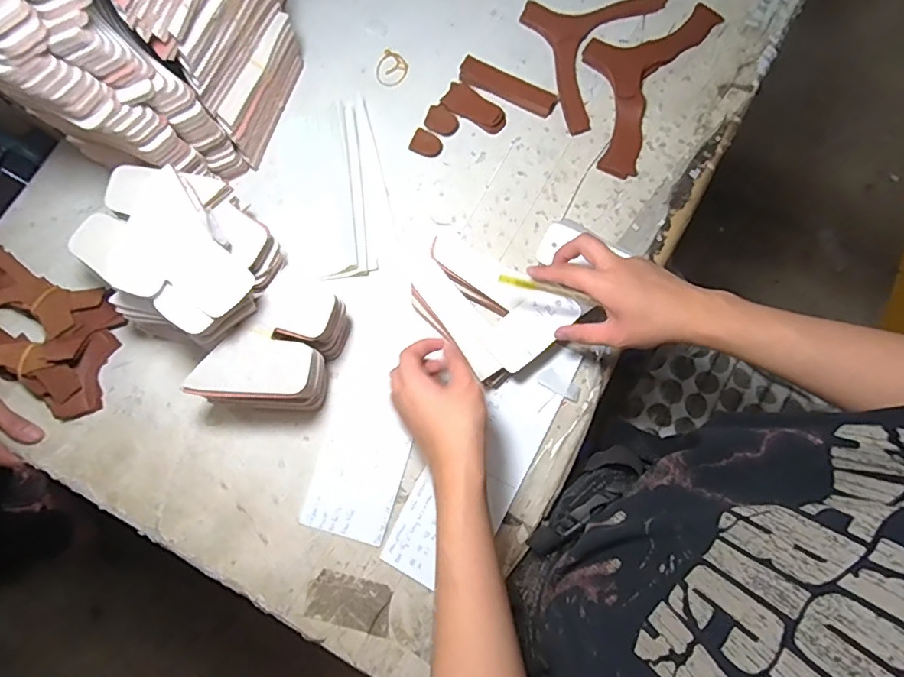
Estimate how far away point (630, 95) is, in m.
0.640
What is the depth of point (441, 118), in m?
0.638
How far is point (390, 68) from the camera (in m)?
0.664
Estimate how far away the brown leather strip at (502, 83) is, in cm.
64.6
